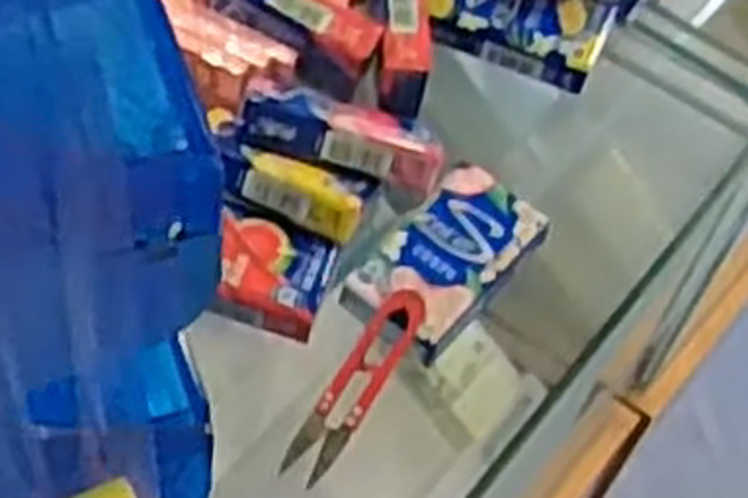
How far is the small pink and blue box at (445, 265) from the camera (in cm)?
62.0
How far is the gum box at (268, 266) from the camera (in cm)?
61.2
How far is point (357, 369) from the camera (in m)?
0.590
